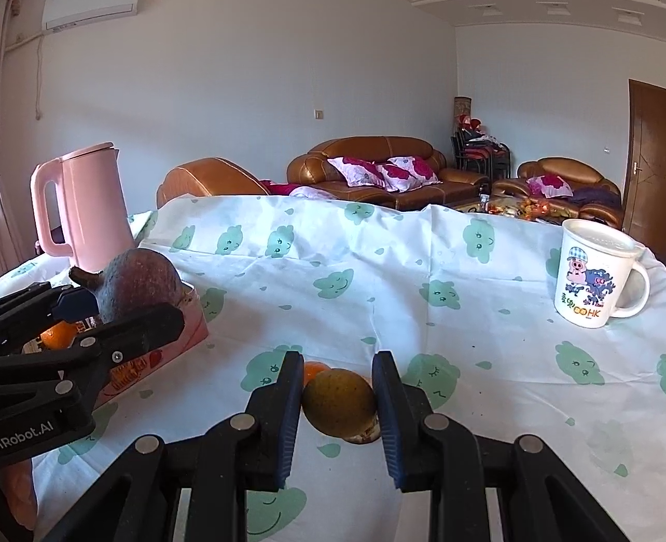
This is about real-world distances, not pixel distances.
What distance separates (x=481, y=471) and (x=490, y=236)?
1.252 feet

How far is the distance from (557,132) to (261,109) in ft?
11.533

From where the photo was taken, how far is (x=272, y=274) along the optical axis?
39.6 centimetres

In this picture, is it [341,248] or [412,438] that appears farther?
[341,248]

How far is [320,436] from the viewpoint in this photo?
18.1 cm

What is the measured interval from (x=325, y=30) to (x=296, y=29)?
0.338 m

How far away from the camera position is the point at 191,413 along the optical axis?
0.638ft

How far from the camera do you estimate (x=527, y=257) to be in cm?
35.6

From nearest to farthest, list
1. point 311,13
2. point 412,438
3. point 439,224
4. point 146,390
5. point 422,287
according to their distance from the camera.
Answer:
point 412,438 < point 146,390 < point 422,287 < point 439,224 < point 311,13

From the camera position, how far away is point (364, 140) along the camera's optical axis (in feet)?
9.818

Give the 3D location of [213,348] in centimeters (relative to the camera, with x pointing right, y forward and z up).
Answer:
(-10.6, 26.5, -6.8)

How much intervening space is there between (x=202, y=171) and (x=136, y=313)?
4.890ft

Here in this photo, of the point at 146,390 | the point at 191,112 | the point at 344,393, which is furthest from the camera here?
the point at 191,112

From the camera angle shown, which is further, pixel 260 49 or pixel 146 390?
pixel 260 49

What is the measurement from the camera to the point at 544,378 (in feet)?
0.672

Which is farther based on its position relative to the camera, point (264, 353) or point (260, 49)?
point (260, 49)

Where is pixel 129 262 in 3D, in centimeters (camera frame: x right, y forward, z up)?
(-9.4, 12.6, 0.4)

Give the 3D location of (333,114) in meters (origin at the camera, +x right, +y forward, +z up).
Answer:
(0.000, 2.921, 1.566)

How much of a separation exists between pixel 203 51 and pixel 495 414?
2.854 meters

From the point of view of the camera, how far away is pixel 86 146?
5.530 feet

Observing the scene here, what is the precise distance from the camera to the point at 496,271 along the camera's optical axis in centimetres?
36.7

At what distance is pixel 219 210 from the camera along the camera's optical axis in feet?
1.722

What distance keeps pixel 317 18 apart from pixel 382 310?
331.1 centimetres
